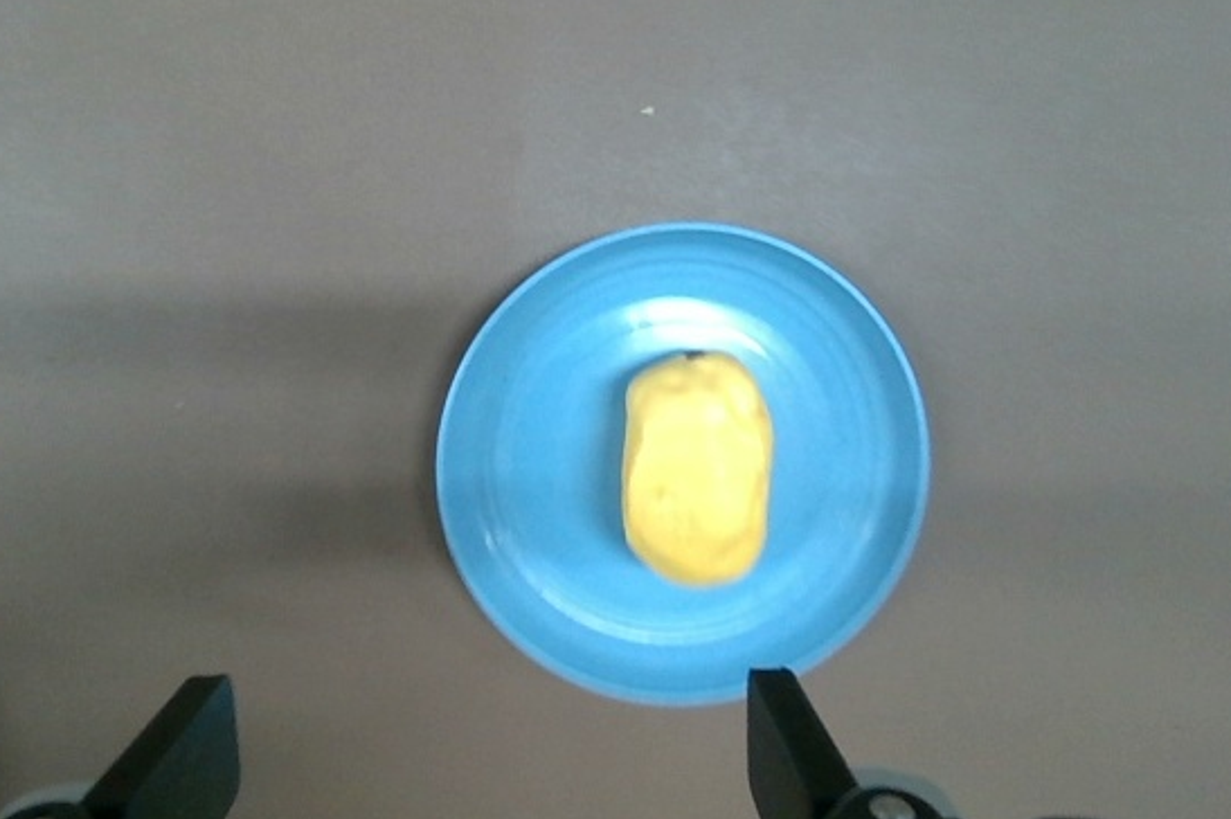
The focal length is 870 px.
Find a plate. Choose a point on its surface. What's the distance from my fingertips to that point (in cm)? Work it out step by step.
Where the fingertips would meet: at (492, 689), depth ~ 16.4 cm
Plate: at (532, 424), depth ~ 36.0 cm
Forward = object depth - fingertip depth = 36.0 - 16.4 = 19.6 cm
Right of the fingertips ~ 0.3 cm
Down from the fingertips ~ -3.9 cm
Straight-line distance = sqrt(forward**2 + right**2 + down**2) = sqrt(19.6**2 + 0.3**2 + (-3.9)**2) = 20.0 cm
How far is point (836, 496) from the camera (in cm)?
36.1
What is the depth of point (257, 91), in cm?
35.0
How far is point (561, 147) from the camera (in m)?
0.353
